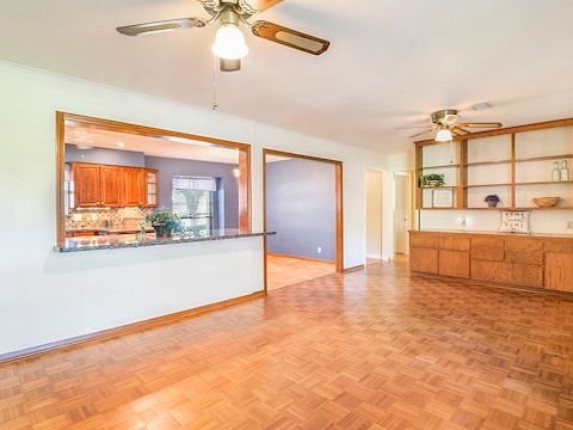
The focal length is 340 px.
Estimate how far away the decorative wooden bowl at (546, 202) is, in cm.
485.5
